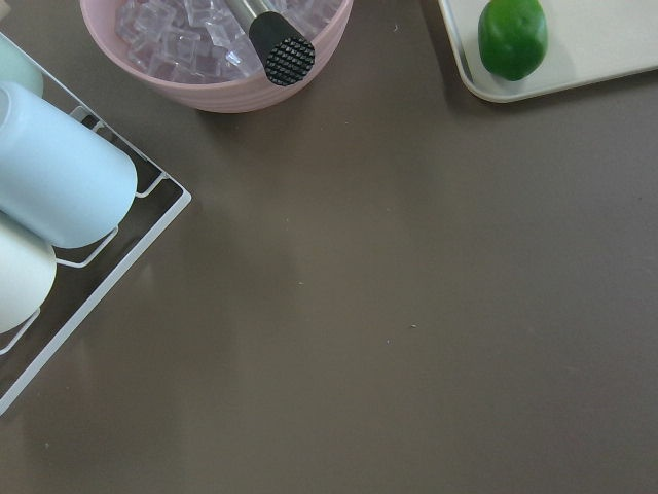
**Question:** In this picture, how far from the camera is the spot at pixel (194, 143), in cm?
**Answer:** 40.1 centimeters.

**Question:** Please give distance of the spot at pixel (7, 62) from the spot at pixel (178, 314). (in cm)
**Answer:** 20.1 centimeters.

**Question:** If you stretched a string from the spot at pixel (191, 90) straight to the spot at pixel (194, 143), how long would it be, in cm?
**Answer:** 9.8 centimeters.

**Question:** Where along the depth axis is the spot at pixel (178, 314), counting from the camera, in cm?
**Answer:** 36.8 centimeters.

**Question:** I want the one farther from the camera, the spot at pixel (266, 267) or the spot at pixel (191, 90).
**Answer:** The spot at pixel (266, 267).

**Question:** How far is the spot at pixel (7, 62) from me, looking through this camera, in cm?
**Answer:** 30.1 centimeters.

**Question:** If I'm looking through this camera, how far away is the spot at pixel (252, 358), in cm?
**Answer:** 35.5 centimeters.

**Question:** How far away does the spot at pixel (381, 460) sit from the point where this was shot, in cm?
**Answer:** 33.1 centimeters.

